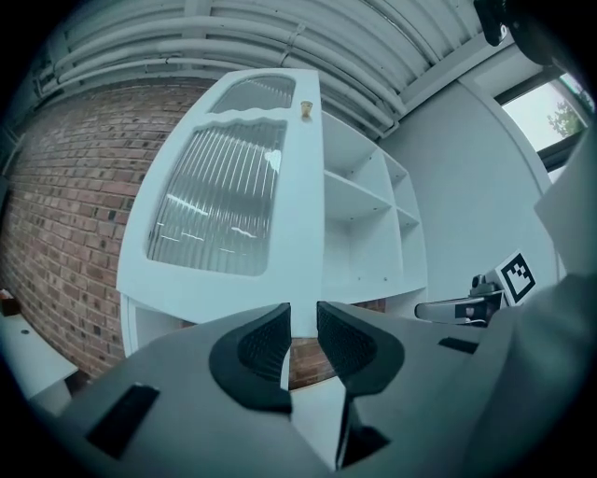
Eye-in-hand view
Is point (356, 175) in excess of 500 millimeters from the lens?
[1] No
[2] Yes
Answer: 2
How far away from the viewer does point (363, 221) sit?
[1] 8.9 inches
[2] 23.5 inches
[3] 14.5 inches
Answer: 2
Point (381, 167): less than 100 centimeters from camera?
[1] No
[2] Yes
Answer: 2
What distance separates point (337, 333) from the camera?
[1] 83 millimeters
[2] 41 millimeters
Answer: 1
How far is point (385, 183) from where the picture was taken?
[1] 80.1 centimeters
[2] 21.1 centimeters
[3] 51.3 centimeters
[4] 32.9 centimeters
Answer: 3
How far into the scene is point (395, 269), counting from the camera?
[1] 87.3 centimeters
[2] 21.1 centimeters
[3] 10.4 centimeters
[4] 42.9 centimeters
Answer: 4
